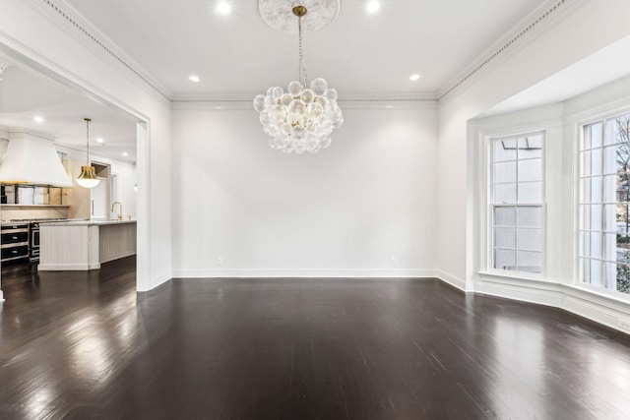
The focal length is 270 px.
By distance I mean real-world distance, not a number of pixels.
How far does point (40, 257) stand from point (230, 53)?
5861 millimetres

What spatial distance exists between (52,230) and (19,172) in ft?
6.07

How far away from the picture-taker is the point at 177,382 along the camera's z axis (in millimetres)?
2029

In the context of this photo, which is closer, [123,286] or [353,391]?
[353,391]

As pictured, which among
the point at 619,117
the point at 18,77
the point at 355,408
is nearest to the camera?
the point at 355,408

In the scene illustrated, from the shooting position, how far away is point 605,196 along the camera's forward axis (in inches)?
125

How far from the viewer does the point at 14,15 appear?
2297mm

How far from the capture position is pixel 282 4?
2693 millimetres

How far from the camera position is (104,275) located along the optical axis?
17.4ft

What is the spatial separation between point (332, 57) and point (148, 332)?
395cm

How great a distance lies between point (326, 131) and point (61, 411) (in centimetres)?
298

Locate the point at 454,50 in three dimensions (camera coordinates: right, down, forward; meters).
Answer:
(1.82, -2.09, 3.60)

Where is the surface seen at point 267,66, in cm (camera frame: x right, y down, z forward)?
(-68, -205, 393)

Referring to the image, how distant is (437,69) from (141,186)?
4.84m

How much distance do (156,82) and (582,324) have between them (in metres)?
6.52

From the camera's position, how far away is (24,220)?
661 cm

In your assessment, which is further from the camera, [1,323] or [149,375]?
[1,323]

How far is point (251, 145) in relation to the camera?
16.4 feet

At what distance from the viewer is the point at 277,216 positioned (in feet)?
16.5

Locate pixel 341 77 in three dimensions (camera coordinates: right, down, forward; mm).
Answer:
(407, -2071, 4285)

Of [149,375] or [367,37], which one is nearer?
[149,375]

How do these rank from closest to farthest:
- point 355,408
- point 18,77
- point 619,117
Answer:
point 355,408, point 619,117, point 18,77

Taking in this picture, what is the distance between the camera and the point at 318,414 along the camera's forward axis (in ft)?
5.63
